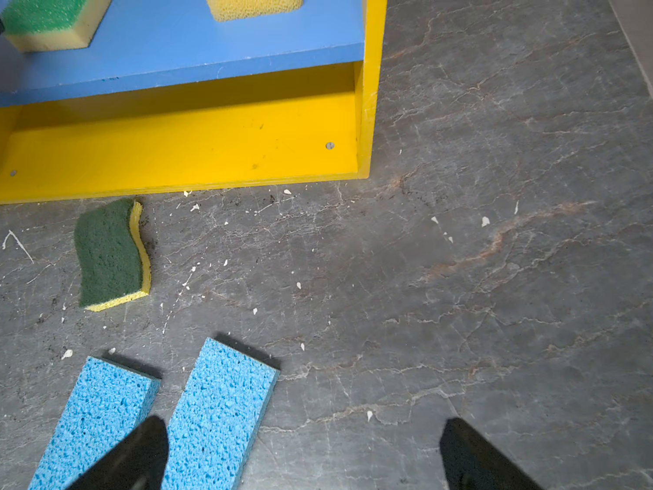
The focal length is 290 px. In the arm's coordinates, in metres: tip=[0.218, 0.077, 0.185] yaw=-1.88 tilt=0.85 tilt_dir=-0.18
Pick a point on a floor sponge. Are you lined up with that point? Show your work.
Floor sponge: pixel (107, 235)
Spot straight below the gripper: (338, 402)
Offset right in the image ≈ -0.249 m
Offset up in the image ≈ 0.156 m
Image right, in the arm's axes = (cos(yaw), sin(yaw)) = (cos(-1.88), sin(-1.88)) = (-0.304, -0.953)
Image up, in the arm's axes = (-sin(yaw), cos(yaw)) = (0.953, -0.304)
Move = offset right × image right + offset up × image up = -0.249 × (-0.304, -0.953) + 0.156 × (0.953, -0.304) = (0.224, 0.190) m
Target = tip + move = (0.218, 0.077) + (0.224, 0.190) = (0.442, 0.267) m
Length of the move = √(0.224² + 0.190²) = 0.294 m
Lined up (within 0.02 m)? 0.294 ≥ 0.02, so no
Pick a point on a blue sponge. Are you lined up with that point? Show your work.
Blue sponge: pixel (214, 422)
Spot straight below the gripper: (338, 402)
Offset right in the image ≈ -0.106 m
Offset up in the image ≈ -0.016 m
Image right, in the arm's axes = (cos(yaw), sin(yaw)) = (cos(-1.88), sin(-1.88)) = (-0.304, -0.953)
Image up, in the arm's axes = (-sin(yaw), cos(yaw)) = (0.953, -0.304)
Move = offset right × image right + offset up × image up = -0.106 × (-0.304, -0.953) + (-0.016) × (0.953, -0.304) = (0.017, 0.106) m
Target = tip + move = (0.218, 0.077) + (0.017, 0.106) = (0.235, 0.183) m
Length of the move = √(0.017² + 0.106²) = 0.107 m
Lined up (within 0.02 m)? 0.107 ≥ 0.02, so no
